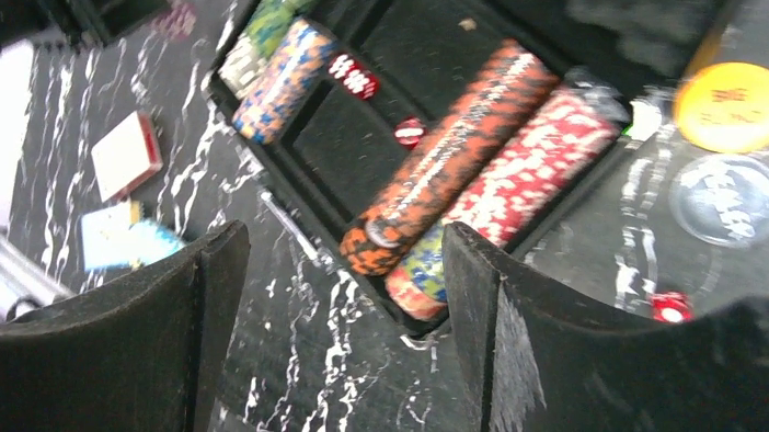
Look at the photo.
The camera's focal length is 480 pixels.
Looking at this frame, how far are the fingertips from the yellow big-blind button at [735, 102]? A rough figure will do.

The gap between the jaw tips and the yellow big-blind button at [735, 102] is about 238 mm.

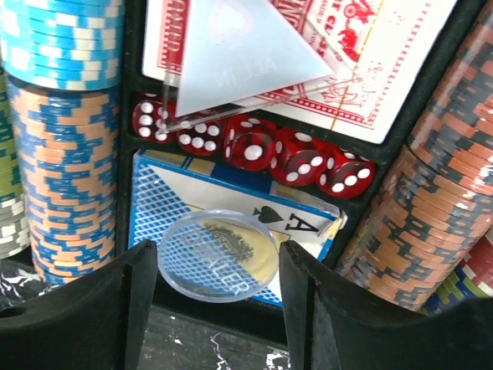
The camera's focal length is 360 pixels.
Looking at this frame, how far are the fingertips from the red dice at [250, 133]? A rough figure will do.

The gap between the jaw tips and the red dice at [250, 133] is about 48 mm.

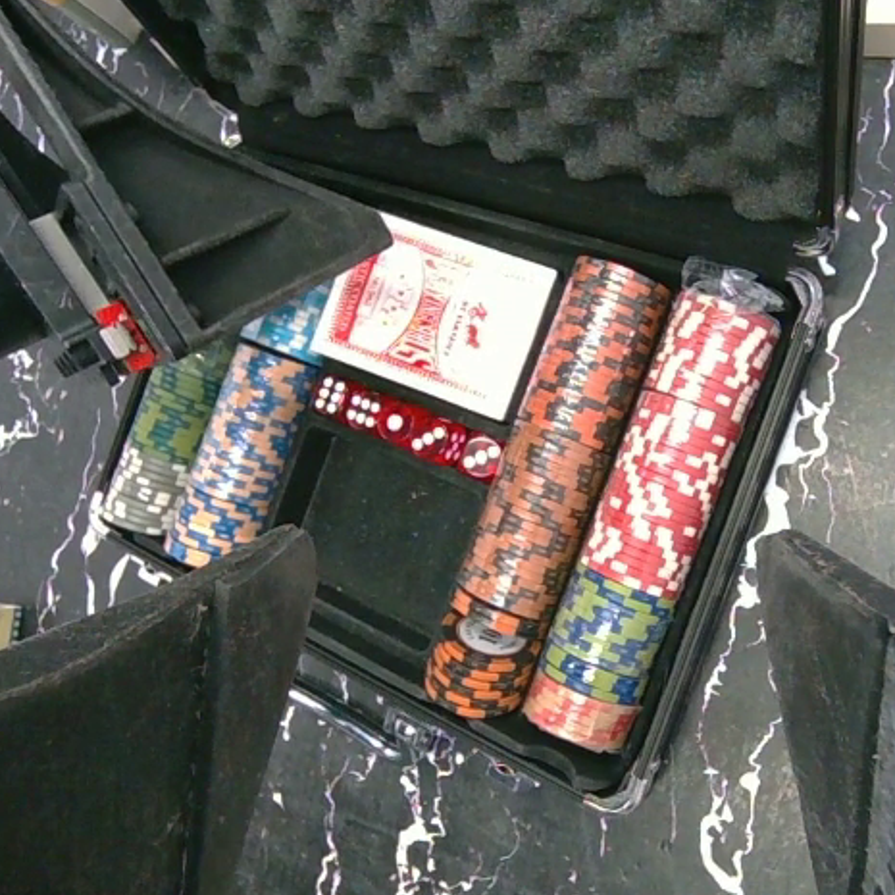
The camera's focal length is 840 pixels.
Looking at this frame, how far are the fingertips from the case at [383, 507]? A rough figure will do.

The gap between the jaw tips and the case at [383, 507] is about 239 mm.

